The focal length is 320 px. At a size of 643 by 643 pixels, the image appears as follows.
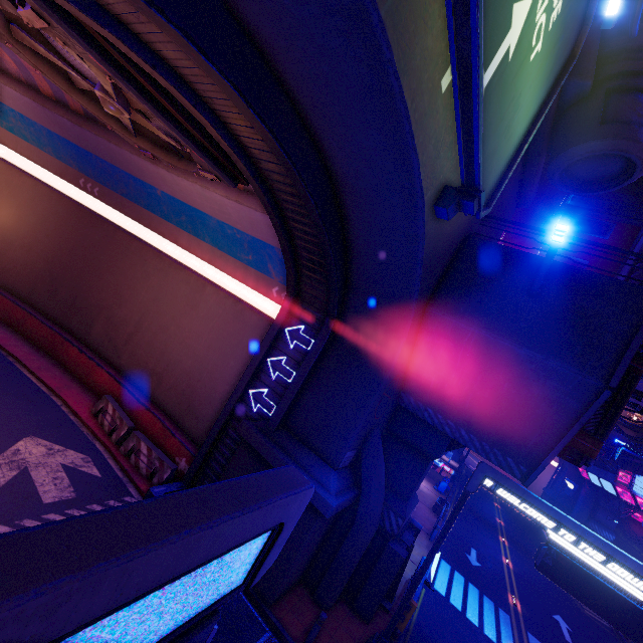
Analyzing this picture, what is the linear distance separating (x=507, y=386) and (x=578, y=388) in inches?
67.5

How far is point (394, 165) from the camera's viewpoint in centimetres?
638

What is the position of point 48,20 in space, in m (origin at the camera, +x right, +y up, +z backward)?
(-4.91, 5.41, -5.78)

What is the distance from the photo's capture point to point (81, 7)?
16.8 feet

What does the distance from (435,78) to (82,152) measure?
19.0 m

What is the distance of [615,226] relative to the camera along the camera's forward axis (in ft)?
199

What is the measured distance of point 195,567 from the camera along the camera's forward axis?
1711 mm

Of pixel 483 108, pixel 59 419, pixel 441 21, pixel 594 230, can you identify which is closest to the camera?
pixel 441 21

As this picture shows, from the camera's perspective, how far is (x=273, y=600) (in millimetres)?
10016

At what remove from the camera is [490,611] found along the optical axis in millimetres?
17016

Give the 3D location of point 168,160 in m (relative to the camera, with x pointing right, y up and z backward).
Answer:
(-5.42, 5.70, -11.37)

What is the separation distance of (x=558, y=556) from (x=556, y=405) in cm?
397

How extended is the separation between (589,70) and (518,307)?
24.6ft

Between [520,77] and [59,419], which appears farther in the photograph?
[59,419]

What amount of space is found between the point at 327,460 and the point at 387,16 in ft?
35.7

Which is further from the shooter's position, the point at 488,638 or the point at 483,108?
the point at 488,638

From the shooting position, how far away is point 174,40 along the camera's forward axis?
475 cm

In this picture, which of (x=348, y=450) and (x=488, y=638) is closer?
(x=348, y=450)

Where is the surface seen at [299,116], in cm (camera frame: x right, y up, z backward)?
(-44, 423, -662)

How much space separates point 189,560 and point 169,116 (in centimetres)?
902

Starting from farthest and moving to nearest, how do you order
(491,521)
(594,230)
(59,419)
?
(594,230)
(491,521)
(59,419)

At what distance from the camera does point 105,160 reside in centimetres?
1617

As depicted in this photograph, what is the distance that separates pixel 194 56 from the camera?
4.93 m
